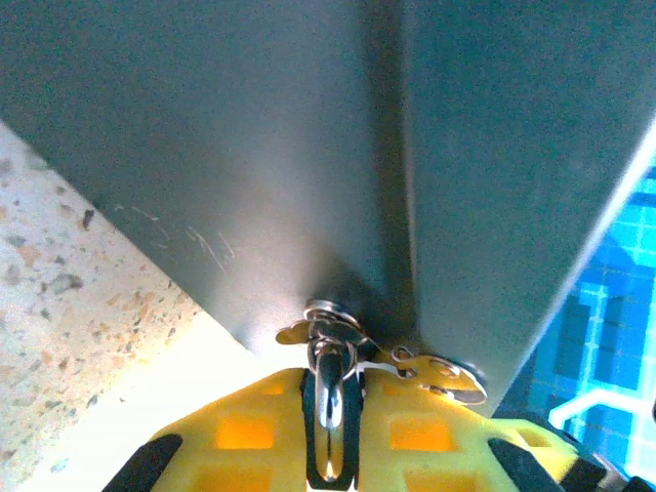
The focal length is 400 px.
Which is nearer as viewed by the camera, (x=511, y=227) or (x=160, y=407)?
(x=511, y=227)

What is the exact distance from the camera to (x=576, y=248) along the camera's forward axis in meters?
0.043

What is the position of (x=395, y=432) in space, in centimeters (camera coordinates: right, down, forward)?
(1.2, 3.2, 6.8)

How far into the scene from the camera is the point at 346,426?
0.067 m

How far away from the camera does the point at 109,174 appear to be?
0.061m

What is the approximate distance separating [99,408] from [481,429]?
74 millimetres

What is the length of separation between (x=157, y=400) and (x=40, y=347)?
0.037m

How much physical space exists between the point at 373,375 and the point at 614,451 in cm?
64.4

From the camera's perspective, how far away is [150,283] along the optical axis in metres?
0.088

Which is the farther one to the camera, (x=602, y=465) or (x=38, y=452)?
(x=602, y=465)

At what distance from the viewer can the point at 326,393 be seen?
6.6 centimetres

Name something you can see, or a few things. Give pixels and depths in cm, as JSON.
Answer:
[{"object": "padlock", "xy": [329, 395], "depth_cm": 6.6}]

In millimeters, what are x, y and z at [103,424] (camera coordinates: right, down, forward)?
(-48, 38, 83)

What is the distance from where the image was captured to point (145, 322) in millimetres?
89

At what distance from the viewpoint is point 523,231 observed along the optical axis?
4.3 cm

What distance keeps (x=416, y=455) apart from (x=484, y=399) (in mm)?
34

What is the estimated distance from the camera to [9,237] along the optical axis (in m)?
0.060
